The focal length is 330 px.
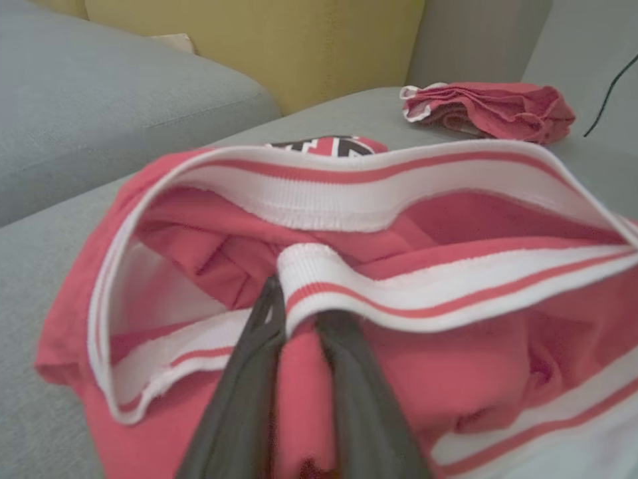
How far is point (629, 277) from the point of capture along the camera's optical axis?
4.07 inches

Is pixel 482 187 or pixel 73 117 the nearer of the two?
pixel 482 187

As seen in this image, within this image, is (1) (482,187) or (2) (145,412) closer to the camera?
(2) (145,412)

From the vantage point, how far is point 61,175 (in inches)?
14.20

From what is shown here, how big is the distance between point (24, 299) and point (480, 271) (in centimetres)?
21.0

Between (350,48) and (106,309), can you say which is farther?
(350,48)

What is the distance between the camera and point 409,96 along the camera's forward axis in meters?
0.356

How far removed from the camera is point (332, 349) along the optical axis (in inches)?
2.85

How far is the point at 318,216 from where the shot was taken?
9.8 centimetres

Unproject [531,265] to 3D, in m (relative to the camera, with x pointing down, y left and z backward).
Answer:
(0.007, -0.059, -0.092)

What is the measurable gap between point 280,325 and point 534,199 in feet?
0.289

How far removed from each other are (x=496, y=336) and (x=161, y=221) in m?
0.104

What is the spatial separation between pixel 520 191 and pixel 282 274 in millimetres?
80

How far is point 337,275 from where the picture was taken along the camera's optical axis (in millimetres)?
87

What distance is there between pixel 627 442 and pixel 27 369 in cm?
23.4

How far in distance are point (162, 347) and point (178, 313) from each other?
12 millimetres

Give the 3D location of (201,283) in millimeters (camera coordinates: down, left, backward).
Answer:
(13, 37, -98)

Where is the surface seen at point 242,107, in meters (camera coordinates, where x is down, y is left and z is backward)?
(-0.217, 0.126, -0.533)

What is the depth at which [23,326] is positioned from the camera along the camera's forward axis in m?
0.142

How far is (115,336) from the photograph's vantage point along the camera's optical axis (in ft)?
0.303

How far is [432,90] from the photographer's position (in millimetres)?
345

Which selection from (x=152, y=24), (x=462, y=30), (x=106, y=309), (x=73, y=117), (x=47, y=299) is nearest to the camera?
(x=106, y=309)

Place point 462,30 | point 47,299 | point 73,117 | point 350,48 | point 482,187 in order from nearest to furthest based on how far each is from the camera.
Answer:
point 482,187 → point 47,299 → point 73,117 → point 350,48 → point 462,30
